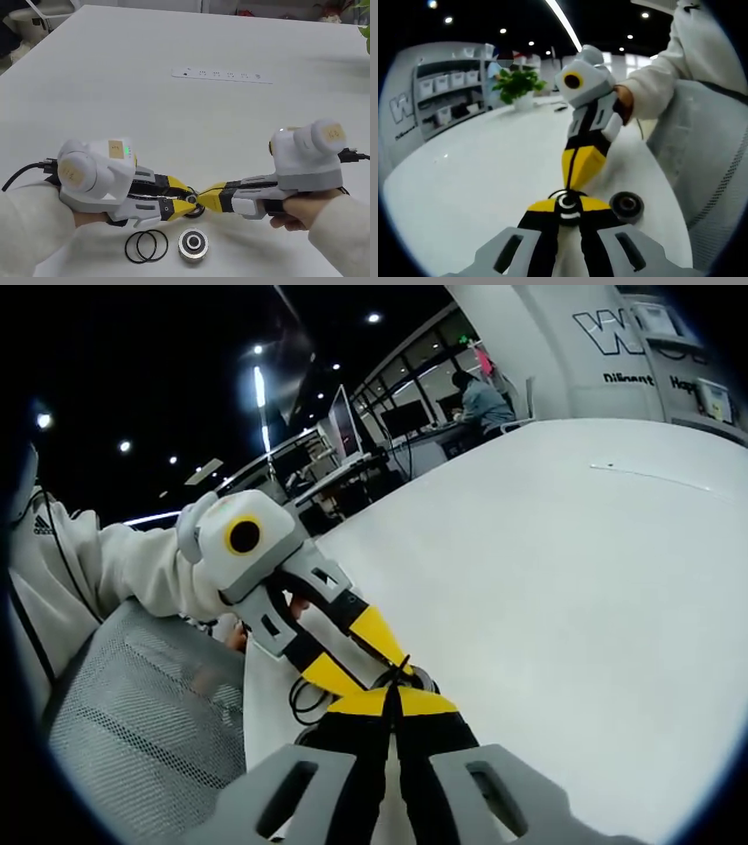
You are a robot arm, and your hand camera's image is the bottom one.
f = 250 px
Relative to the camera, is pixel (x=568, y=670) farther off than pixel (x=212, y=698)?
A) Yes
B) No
B) No
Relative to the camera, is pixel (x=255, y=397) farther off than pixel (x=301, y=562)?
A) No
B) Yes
B) Yes
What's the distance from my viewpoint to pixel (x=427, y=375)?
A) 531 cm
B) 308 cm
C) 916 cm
B) 308 cm
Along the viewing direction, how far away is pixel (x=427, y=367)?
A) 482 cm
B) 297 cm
B) 297 cm
